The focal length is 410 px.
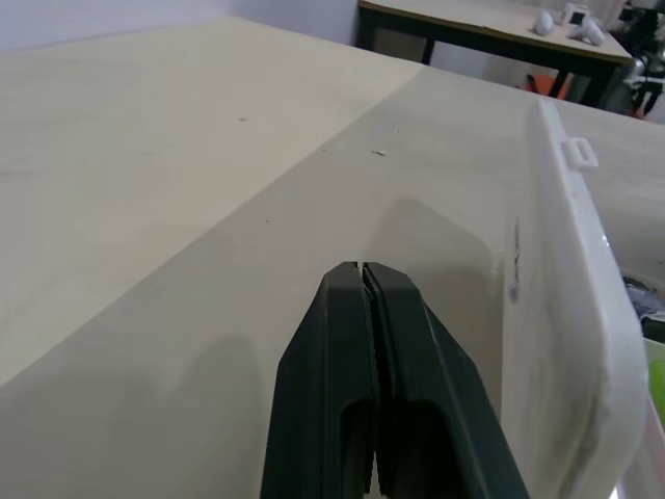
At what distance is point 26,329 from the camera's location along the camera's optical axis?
17.0cm

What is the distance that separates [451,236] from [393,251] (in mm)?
45

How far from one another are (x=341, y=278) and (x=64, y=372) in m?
0.136

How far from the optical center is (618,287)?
0.080m

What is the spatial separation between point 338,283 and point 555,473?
0.176 feet

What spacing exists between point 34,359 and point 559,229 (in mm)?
190

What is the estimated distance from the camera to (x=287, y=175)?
0.988 ft

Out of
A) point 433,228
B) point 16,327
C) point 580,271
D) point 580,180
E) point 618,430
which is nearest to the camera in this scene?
point 618,430

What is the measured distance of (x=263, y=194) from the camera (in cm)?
27.7

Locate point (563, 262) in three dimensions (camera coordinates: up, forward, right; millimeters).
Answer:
(-3, 93, 54)

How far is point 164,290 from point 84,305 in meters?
0.034

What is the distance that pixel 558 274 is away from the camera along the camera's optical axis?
0.093m

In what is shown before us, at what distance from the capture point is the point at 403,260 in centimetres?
23.7

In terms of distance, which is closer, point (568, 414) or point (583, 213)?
point (568, 414)

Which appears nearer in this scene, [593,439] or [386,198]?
[593,439]

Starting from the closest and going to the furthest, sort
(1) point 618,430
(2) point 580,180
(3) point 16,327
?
1. (1) point 618,430
2. (2) point 580,180
3. (3) point 16,327

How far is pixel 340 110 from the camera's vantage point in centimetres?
42.4

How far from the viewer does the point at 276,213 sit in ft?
0.857

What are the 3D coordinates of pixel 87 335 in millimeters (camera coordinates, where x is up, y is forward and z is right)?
(-36, 172, -102)

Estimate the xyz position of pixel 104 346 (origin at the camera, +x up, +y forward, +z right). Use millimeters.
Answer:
(-40, 169, -94)

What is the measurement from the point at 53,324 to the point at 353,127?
0.299 meters

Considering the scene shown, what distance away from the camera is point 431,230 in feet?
0.868

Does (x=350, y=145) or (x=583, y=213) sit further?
(x=350, y=145)
